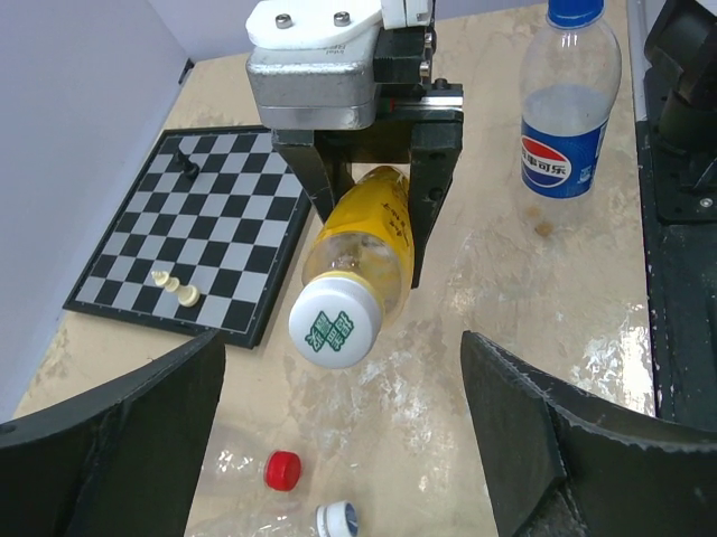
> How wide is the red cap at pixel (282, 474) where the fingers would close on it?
3.3 centimeters
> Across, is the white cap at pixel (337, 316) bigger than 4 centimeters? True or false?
false
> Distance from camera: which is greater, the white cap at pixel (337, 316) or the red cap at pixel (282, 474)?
the red cap
